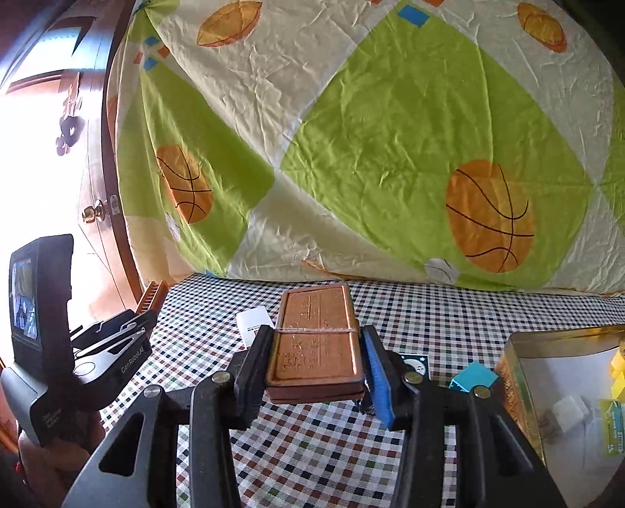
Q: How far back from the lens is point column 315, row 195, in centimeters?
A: ~34.6 cm
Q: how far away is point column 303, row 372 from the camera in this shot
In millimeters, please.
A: ~95 mm
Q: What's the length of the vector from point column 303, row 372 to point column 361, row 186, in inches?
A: ~10.7 in
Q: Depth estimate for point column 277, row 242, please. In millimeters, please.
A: ~396 mm
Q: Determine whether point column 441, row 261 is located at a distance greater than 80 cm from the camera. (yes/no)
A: no
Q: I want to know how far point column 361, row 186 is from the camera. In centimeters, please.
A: ~30.8 cm
